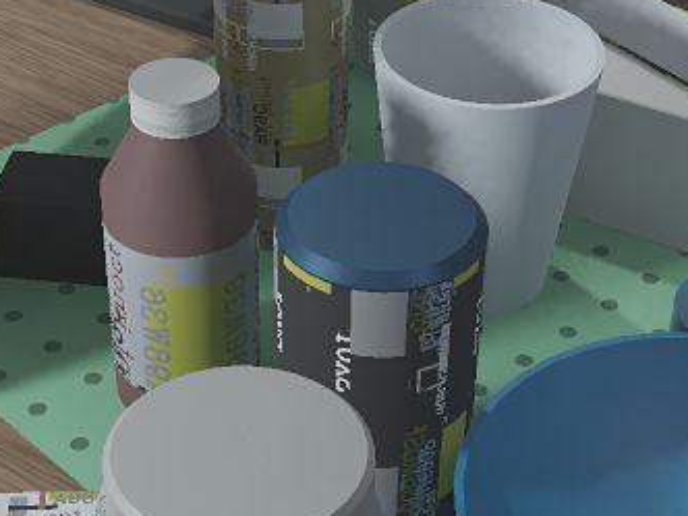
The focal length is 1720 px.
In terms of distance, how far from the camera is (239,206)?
1.912 ft

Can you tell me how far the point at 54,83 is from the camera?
822 mm

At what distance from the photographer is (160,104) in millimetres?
560

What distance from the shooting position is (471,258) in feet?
1.693

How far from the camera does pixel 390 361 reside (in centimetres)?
52.1

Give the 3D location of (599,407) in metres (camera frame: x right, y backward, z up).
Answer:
(0.089, -0.601, -0.052)

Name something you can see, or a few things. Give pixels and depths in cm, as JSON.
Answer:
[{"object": "can", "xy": [388, 322], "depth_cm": 51.1}]

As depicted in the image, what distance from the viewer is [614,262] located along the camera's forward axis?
716mm

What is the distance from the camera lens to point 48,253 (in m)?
0.689

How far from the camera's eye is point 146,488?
42.0cm

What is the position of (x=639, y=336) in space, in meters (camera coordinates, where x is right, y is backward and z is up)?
(0.103, -0.603, -0.028)
